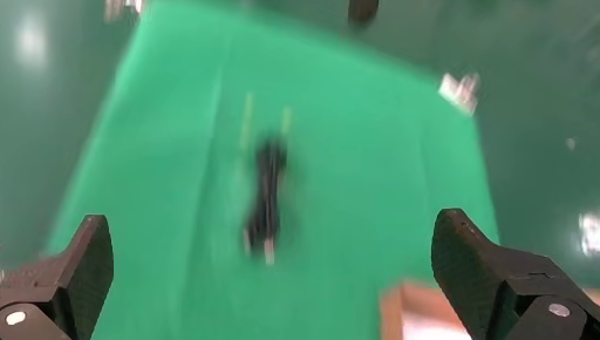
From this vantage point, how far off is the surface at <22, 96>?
23.5 inches
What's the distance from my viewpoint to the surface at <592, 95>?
47.5 inches
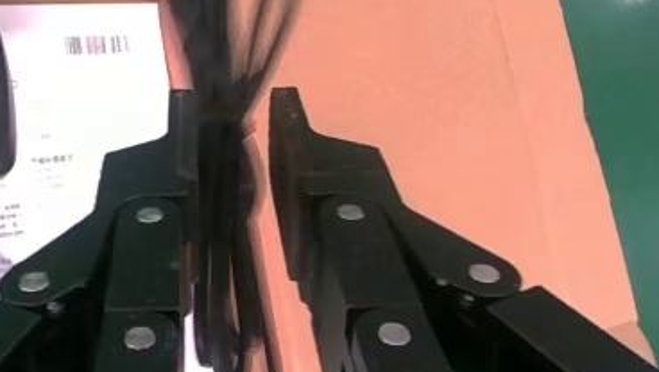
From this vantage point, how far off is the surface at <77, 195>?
13.3 inches
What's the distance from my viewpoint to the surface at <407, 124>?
15.0 inches
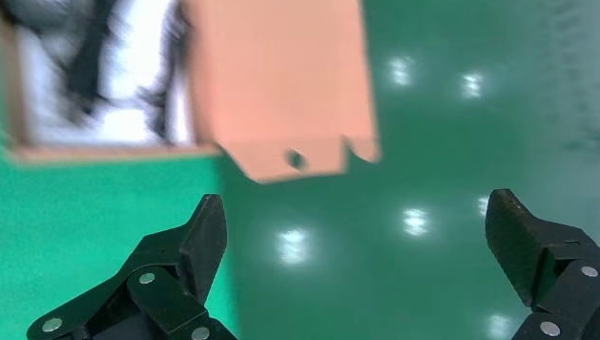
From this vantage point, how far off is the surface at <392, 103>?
28.3 inches
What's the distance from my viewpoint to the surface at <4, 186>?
14.4 inches
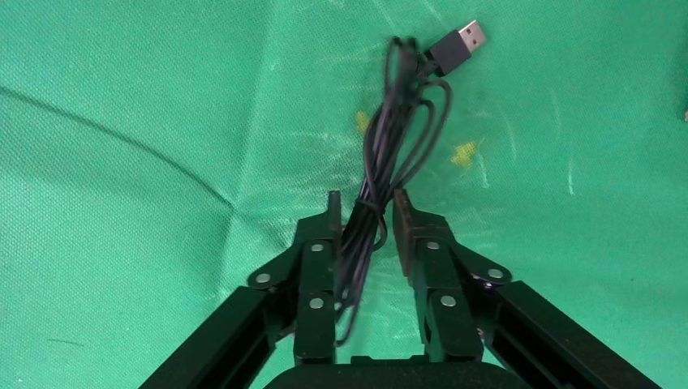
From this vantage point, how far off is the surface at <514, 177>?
7.4 inches
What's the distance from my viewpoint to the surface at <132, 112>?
5.7 inches
